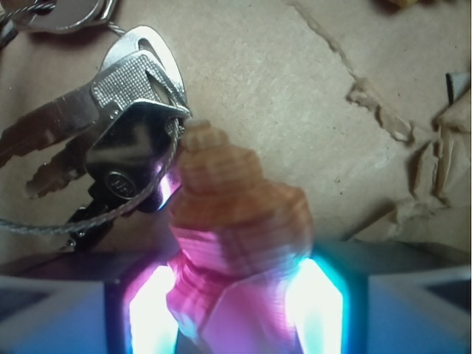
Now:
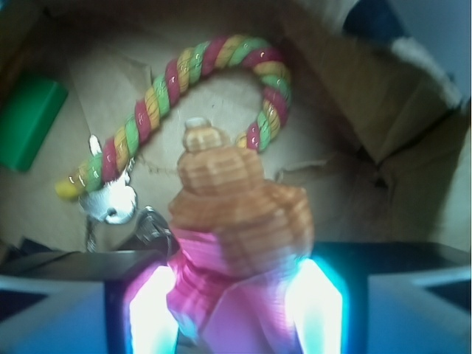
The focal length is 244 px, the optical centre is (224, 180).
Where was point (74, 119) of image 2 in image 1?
out of view
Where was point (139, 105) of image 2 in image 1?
out of view
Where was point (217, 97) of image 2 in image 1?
out of view
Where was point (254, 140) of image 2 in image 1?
out of view
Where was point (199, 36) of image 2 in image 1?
out of view
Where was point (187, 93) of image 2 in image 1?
out of view
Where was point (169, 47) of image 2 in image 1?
out of view
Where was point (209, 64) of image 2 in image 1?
out of view
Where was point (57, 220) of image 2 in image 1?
out of view
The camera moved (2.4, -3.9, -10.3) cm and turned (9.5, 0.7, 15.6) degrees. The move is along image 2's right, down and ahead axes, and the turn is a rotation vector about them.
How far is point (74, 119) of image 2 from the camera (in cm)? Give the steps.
Match in image 1: out of view, so can't triangulate
Depth ≈ 15.9 cm
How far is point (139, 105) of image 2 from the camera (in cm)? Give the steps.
Match in image 1: out of view, so can't triangulate
Depth ≈ 14.7 cm
